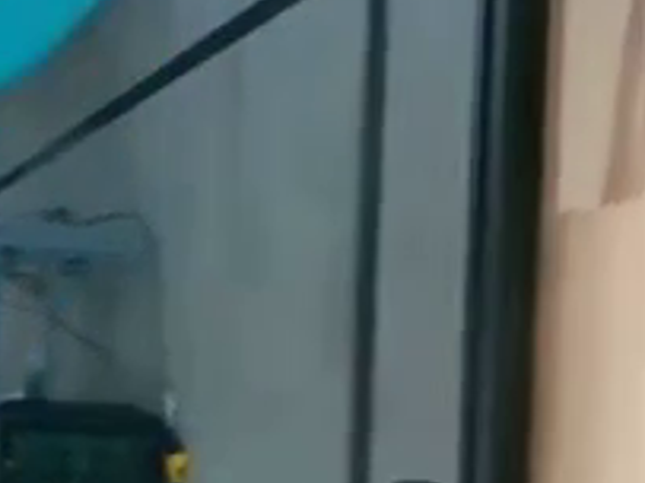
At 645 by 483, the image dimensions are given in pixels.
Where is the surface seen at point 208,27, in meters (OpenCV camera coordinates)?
(-0.322, -0.579, 2.868)

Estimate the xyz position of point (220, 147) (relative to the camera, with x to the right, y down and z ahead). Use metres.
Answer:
(-0.275, -0.241, 2.739)

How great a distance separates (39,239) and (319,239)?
3.711 ft

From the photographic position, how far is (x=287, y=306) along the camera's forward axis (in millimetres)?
2338

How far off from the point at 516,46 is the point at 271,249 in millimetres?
2040

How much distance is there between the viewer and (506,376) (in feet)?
1.26

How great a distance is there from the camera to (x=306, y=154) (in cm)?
232.6

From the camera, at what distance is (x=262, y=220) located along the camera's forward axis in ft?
8.18

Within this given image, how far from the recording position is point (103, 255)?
311.8cm

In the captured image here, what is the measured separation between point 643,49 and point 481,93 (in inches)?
2.48

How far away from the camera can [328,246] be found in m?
2.20

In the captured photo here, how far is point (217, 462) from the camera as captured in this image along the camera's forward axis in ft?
8.44

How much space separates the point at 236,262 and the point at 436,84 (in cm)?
82.9

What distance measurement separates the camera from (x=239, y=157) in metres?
2.64

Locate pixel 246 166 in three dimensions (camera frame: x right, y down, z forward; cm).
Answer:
(-19.8, -18.1, 259.5)

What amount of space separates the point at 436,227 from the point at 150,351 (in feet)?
4.49

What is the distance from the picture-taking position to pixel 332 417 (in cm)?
212.9
